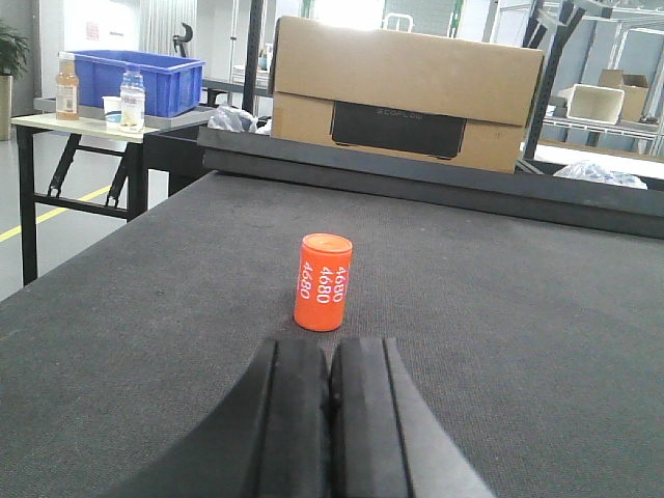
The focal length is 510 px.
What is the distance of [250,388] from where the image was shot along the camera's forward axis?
0.298ft

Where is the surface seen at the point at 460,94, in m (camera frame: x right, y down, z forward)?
(0.243, -0.232, 0.899)

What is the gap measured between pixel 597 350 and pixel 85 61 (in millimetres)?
1486

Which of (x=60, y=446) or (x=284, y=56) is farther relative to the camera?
(x=284, y=56)

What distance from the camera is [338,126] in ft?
3.04

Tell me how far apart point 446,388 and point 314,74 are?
652 mm

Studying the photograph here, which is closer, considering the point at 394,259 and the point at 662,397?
the point at 662,397

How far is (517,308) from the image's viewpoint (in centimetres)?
55.4

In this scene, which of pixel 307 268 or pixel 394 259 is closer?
pixel 307 268

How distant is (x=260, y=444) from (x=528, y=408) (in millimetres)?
365

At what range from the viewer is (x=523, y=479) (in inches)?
12.40

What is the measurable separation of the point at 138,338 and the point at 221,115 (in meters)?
1.12

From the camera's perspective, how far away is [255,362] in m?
0.10

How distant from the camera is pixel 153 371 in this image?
0.37 m

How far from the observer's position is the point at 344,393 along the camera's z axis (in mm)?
91

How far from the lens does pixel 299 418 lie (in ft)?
0.28

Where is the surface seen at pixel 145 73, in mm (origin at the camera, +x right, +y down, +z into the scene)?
(-512, -451, 1498)

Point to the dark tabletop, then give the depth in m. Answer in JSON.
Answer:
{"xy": [498, 342], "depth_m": 0.476}
